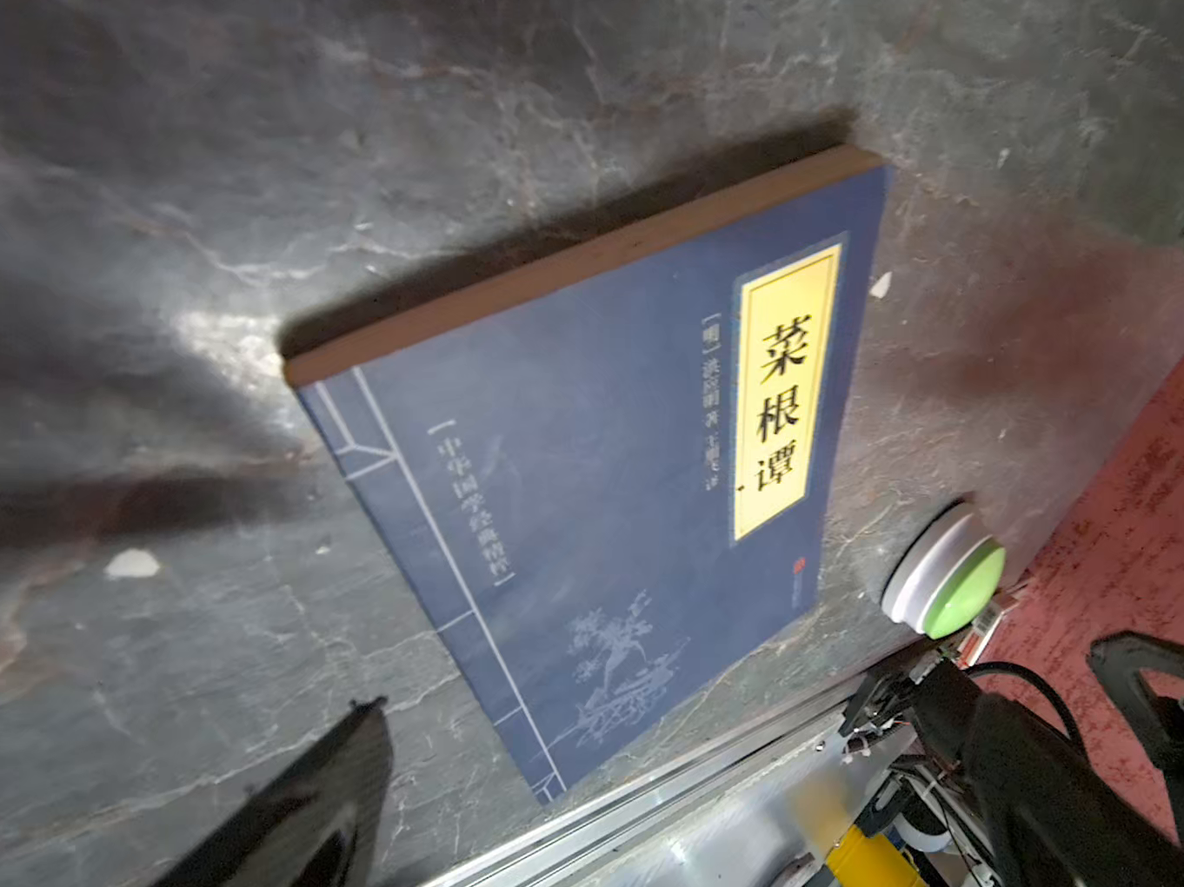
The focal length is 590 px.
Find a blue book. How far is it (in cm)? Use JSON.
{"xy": [579, 427], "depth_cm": 12.8}
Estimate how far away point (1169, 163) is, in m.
0.297
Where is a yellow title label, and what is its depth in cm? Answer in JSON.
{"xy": [788, 297], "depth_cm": 14.6}
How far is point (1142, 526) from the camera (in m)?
0.666
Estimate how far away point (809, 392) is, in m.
0.174
